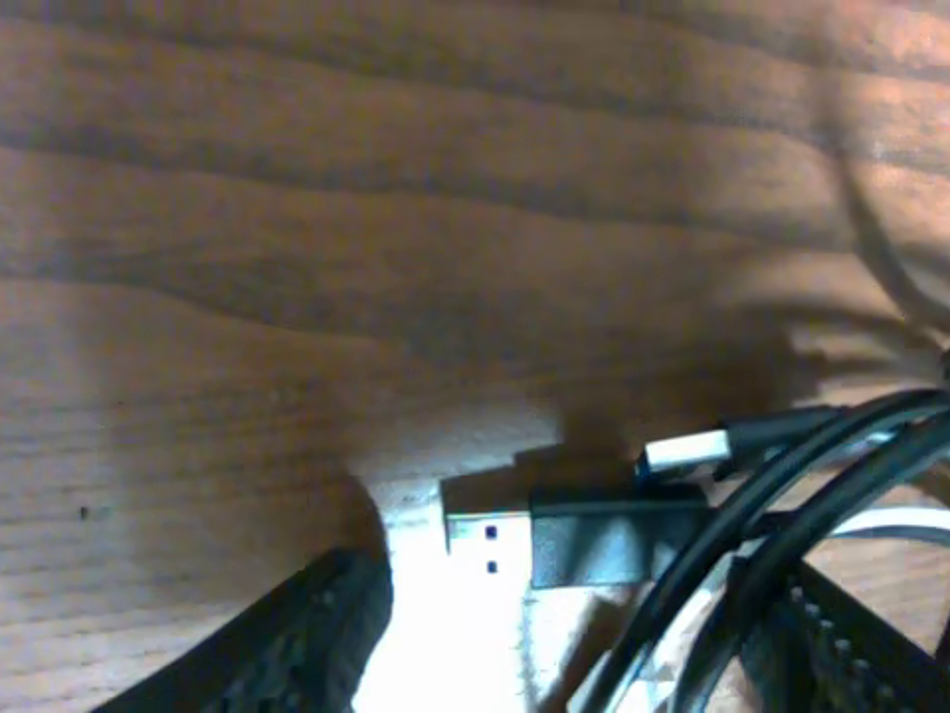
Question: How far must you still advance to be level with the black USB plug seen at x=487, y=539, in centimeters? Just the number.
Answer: 0.5

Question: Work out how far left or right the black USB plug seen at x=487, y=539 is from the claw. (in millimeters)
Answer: left: 10

